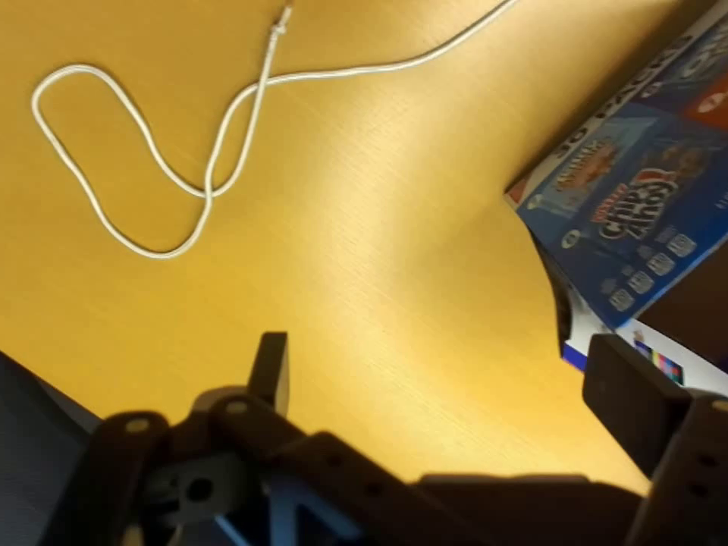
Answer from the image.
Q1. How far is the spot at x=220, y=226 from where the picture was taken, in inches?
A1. Around 21.6 inches

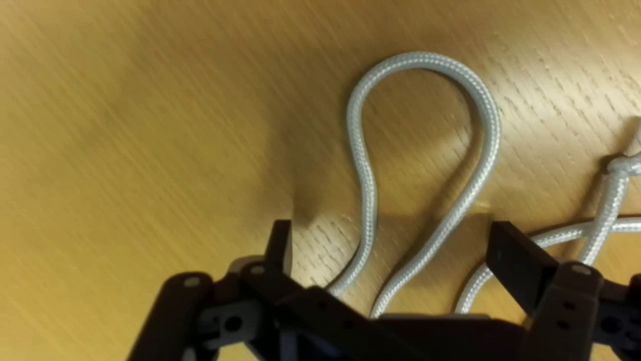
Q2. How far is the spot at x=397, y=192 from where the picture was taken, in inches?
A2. Around 6.6 inches

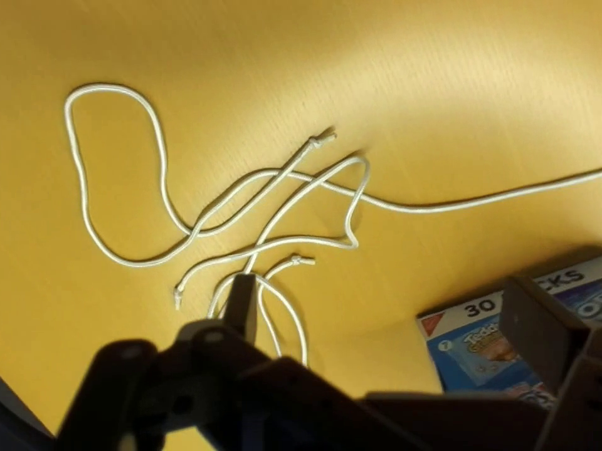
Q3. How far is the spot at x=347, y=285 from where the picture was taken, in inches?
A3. Around 20.8 inches

